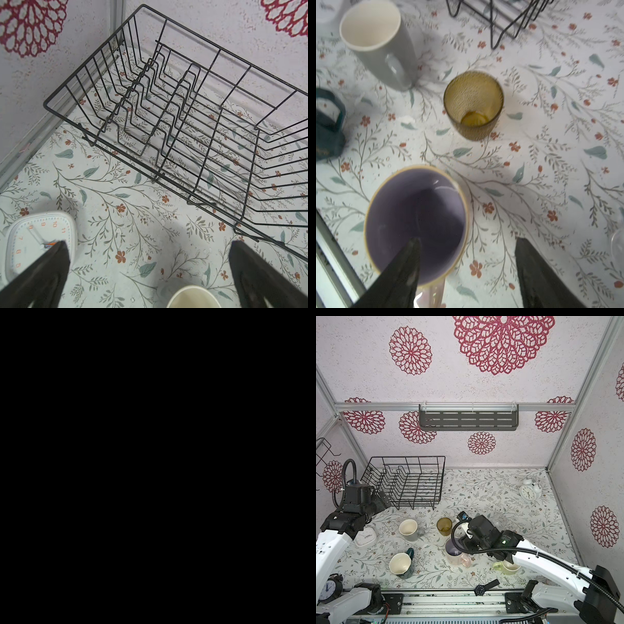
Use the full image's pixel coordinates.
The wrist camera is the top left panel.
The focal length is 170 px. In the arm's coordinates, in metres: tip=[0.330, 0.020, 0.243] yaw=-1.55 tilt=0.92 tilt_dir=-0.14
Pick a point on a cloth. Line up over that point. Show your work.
Cloth: at (132, 202)
Going straight down, the gripper lands at: (128, 242)
Offset right in the picture ≈ 0.005 m
Offset up in the picture ≈ 0.063 m
Picture right, in the arm's axes = (cos(yaw), sin(yaw)) = (cos(-1.55), sin(-1.55)) = (0.021, -1.000)
Picture up, in the arm's axes = (-sin(yaw), cos(yaw)) = (1.000, 0.021)
Move = offset right × picture right + offset up × picture up = 0.005 × (0.021, -1.000) + 0.063 × (1.000, 0.021) = (0.063, -0.004) m
New position = tip + move = (0.330, 0.020) + (0.063, -0.004) = (0.393, 0.016) m
Distance to move = √(0.063² + (-0.004)²) = 0.063 m
Already lined up (within 0.02 m)? 0.063 ≥ 0.02, so no
